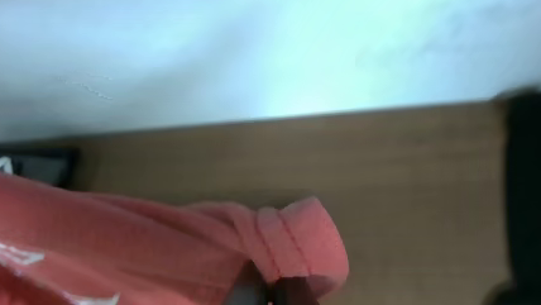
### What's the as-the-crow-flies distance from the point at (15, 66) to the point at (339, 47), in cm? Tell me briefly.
~58.1 centimeters

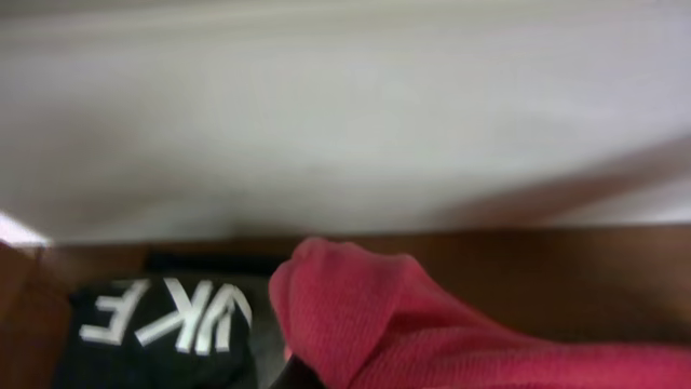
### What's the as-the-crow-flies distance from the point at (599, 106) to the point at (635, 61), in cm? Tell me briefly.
~5.3 centimeters

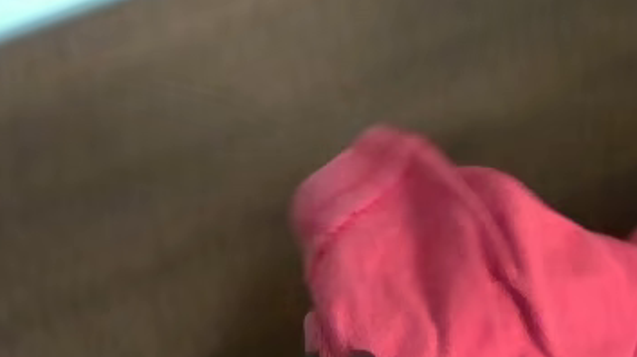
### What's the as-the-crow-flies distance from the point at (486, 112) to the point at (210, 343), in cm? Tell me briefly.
~14.3 centimeters

